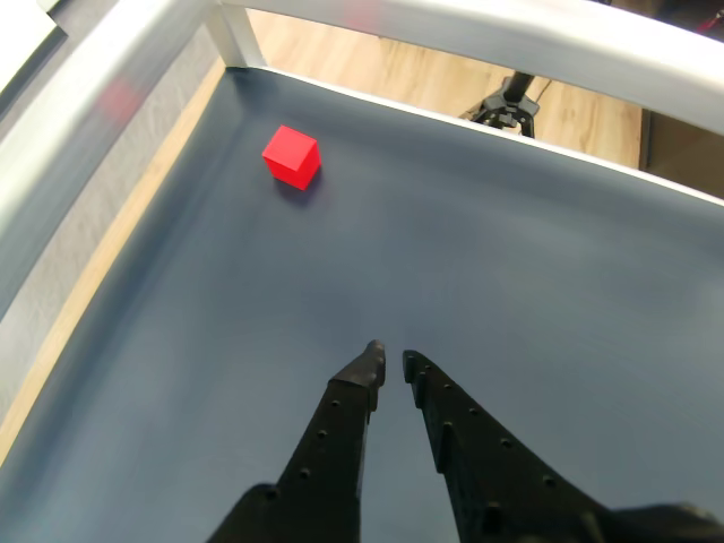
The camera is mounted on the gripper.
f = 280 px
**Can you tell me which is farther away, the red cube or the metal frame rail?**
red cube

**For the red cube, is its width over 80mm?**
no

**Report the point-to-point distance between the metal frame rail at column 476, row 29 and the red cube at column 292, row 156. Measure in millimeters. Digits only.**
136

